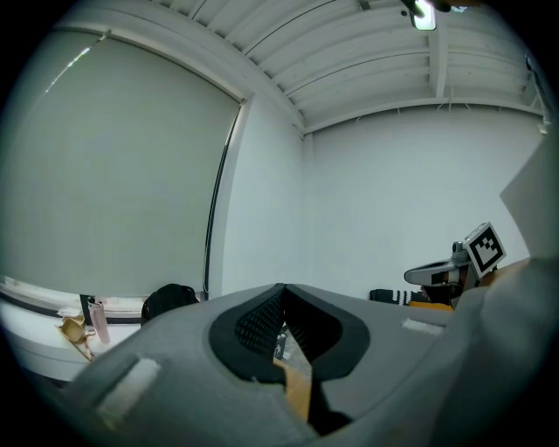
[INFO] pixel column 271, row 219 camera range (cm): 121
[INFO] depth of pixel column 278, row 237 (cm): 127
[INFO] closer: pixel column 345, row 245 or pixel column 227, row 282: pixel column 227, row 282
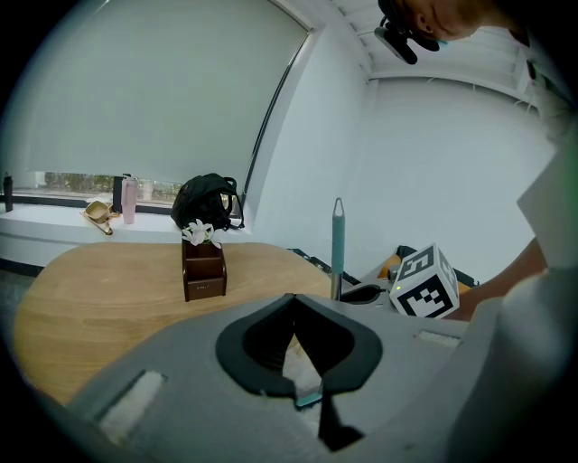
[INFO] pixel column 210, row 299 camera range (cm): 29
[INFO] depth of pixel column 190, row 160 (cm): 72
[INFO] closer: pixel column 309, row 284 or pixel column 358, row 260: pixel column 309, row 284
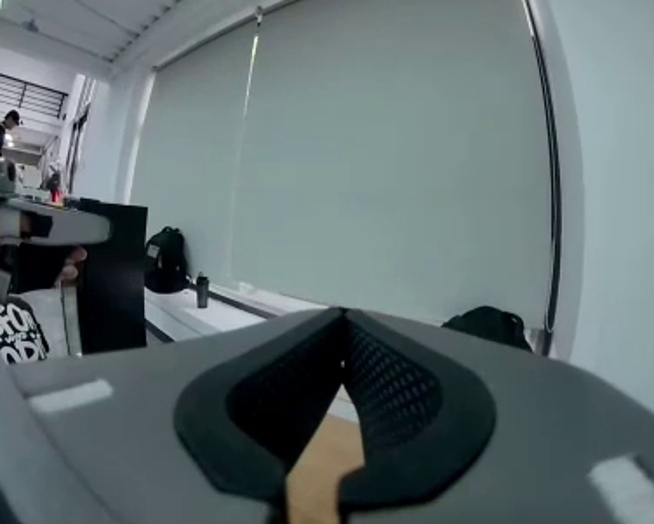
[INFO] pixel column 146, row 82 camera range (cm): 220
[INFO] depth of pixel column 293, row 228 (cm): 142
[INFO] closer: pixel column 216, row 220 or pixel column 522, row 275: pixel column 522, row 275
